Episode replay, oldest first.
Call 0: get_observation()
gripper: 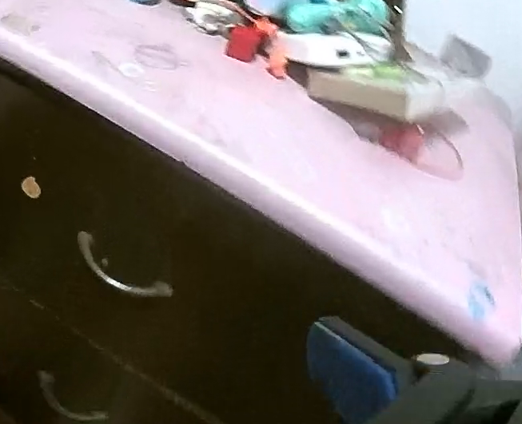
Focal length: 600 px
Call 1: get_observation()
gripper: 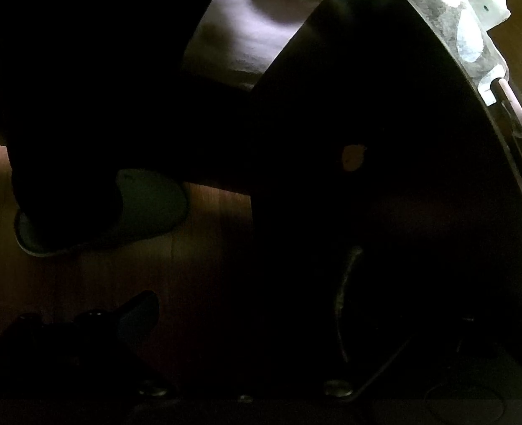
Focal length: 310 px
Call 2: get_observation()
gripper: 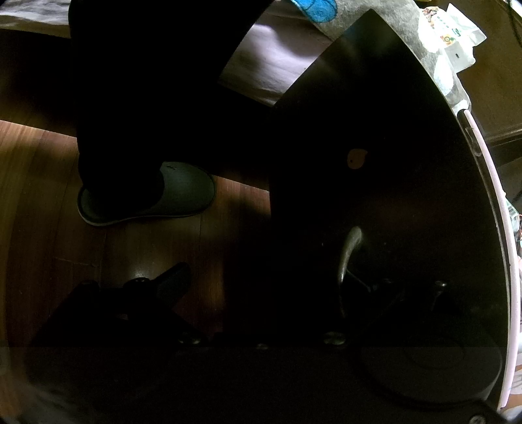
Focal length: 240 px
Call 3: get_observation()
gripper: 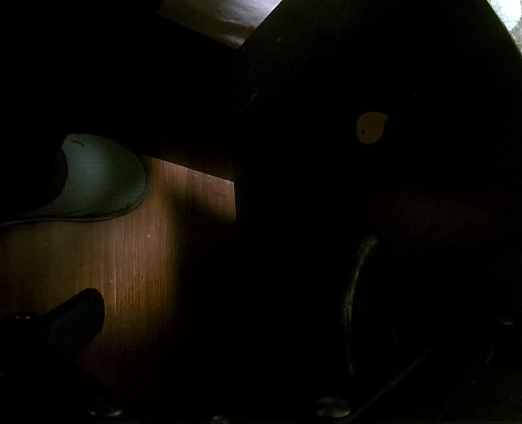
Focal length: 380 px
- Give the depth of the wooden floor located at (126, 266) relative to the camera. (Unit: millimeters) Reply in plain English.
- The camera is 418 millimeters from the wooden floor located at (126, 266).
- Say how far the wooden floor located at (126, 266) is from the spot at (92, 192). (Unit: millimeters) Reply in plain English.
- It comes to 97 millimeters.
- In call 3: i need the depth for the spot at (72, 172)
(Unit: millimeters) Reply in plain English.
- Its depth is about 352 millimeters.
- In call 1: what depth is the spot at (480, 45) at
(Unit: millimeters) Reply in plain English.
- Maybe 316 millimeters.
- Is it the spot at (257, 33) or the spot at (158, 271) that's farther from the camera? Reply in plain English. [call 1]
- Farther: the spot at (158, 271)
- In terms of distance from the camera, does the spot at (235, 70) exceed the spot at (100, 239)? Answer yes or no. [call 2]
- no
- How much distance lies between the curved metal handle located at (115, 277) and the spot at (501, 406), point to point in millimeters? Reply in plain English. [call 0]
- approx 360 millimeters
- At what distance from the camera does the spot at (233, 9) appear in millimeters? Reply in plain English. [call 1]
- It's 237 millimeters away.
